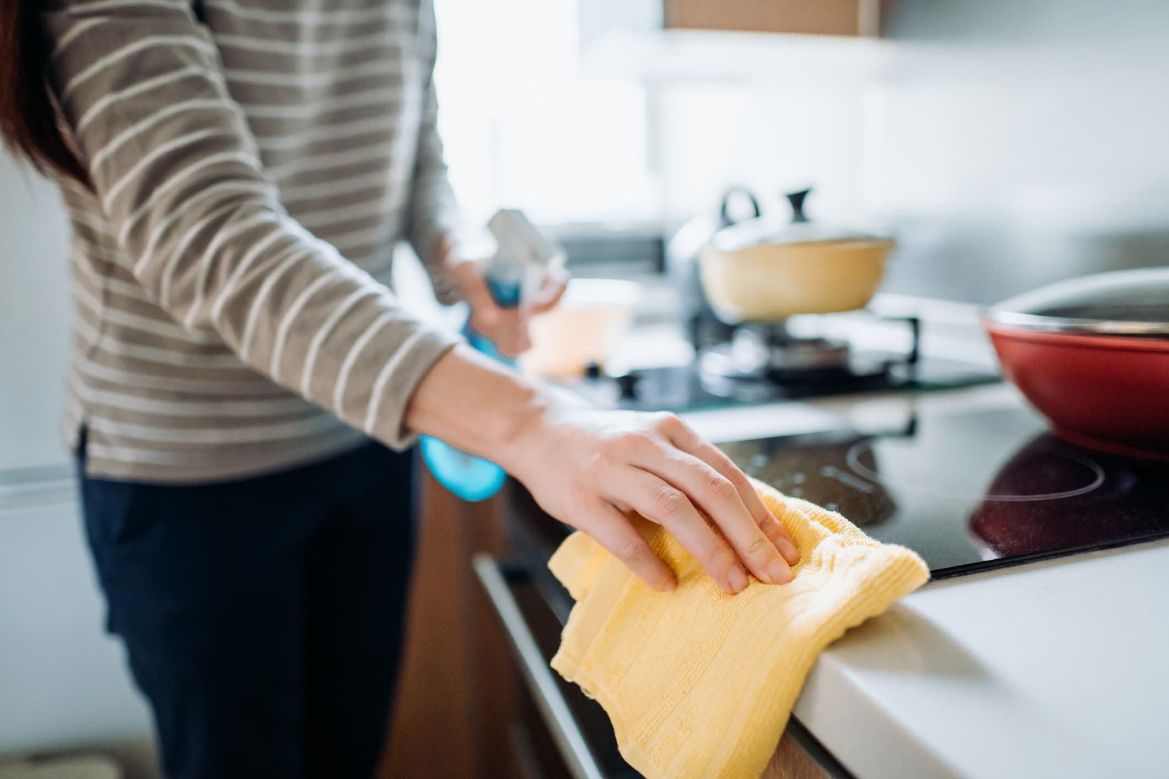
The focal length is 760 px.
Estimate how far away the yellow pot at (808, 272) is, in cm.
80.6
